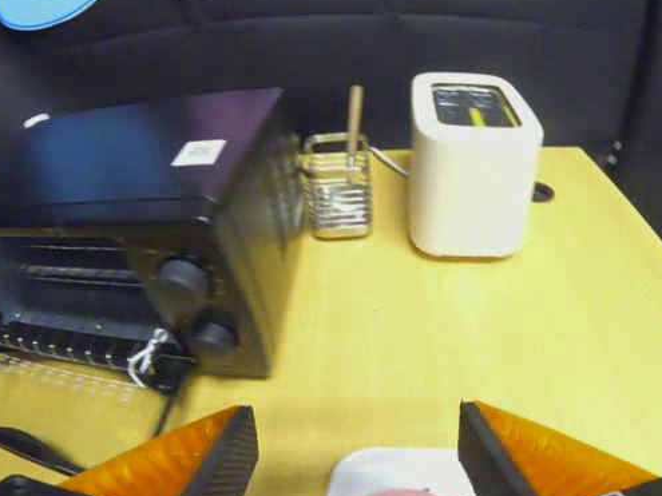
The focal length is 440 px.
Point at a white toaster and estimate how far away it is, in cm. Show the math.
Position in the image: (474, 163)
Edge pixels: (411, 164), (537, 168)
Size in pixels = sqrt((537 - 411)^2 + (168 - 164)^2) = 126 px
Actual size ≈ 12.4 cm
Depth = focal length * actual size / size in pixels = 440 * 12.4 / 126 = 43.3 cm
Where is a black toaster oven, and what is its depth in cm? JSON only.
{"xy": [125, 229], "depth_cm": 24.1}
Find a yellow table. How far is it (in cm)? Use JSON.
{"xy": [432, 336], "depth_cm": 39.1}
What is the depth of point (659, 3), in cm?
63.3
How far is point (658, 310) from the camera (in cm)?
38.1
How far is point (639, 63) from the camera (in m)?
0.757
